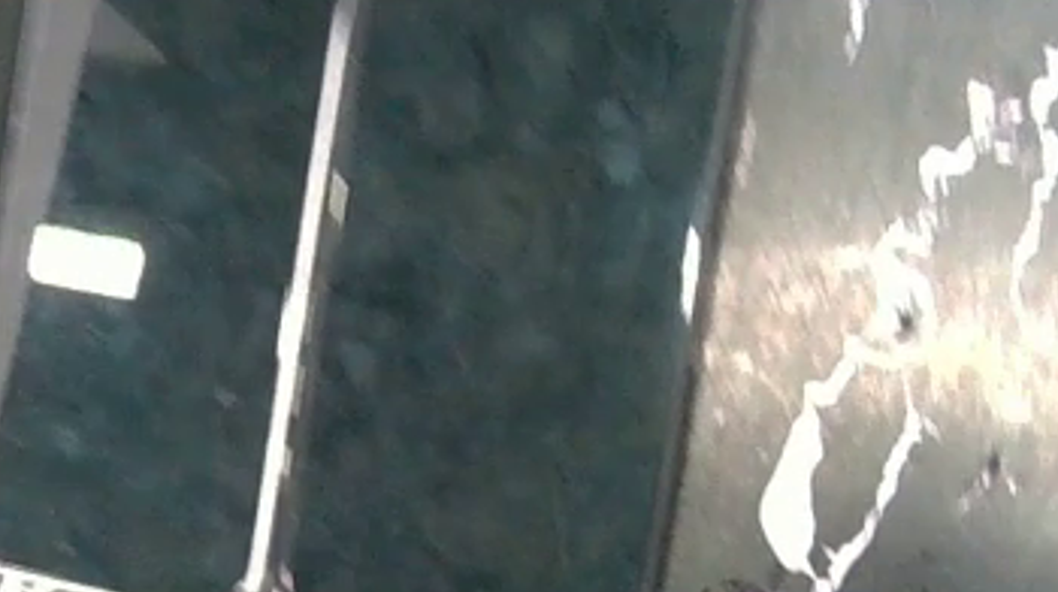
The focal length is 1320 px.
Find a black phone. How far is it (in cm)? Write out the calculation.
Location: (554, 16)
Edges: (331, 230), (698, 288)
Span in the image = sqrt((698 - 331)^2 + (288 - 230)^2) = 372 px
True span: about 6.9 cm
Distance from the camera = focal length * true span / span in the image = 1320 * 6.9 / 372 = 24.5 cm
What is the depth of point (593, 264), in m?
0.23
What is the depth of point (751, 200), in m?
0.23
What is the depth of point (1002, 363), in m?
0.21
